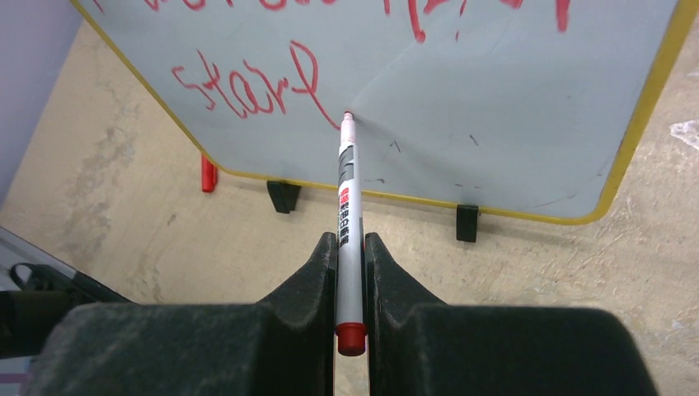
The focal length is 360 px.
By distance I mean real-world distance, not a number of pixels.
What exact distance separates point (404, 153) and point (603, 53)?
0.106m

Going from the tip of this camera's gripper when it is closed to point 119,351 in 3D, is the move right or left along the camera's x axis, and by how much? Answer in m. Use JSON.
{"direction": "left", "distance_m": 0.019}

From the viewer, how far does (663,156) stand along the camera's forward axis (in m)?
0.214

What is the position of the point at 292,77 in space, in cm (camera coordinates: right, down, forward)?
(-3.5, -6.8, 19.4)

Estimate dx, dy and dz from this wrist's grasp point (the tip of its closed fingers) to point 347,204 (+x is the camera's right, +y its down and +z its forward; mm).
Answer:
(-2, -26, 3)

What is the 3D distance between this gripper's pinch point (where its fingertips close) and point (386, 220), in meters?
0.130

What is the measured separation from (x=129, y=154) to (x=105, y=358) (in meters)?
0.469

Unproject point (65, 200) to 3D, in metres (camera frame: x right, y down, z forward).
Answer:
(-0.372, -0.003, 0.453)

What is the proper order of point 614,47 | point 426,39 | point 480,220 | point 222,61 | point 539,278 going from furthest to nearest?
point 480,220, point 539,278, point 222,61, point 426,39, point 614,47

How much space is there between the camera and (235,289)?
31.6 cm

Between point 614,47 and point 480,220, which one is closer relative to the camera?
point 614,47

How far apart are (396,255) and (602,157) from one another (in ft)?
0.481

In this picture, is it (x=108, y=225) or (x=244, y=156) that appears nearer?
(x=244, y=156)

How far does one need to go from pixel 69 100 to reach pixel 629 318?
676mm

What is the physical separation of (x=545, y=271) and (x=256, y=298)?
0.223m

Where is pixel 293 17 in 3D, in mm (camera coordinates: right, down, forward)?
(-29, -85, 163)

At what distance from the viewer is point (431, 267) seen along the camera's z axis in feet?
0.832

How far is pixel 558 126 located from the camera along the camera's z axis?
0.155m

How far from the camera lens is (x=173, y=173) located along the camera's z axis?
1.256ft

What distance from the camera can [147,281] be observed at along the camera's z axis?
14.24 inches

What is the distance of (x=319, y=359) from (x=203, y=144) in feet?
0.888

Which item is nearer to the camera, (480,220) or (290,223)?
(480,220)

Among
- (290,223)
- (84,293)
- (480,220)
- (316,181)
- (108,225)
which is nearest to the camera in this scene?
(480,220)

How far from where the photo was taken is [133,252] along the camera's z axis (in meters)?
0.380

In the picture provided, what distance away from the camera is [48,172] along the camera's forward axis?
48.4 centimetres

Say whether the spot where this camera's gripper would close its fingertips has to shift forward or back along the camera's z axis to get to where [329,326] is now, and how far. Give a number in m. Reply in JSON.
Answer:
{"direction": "back", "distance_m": 0.060}

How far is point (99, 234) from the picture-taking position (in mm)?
410
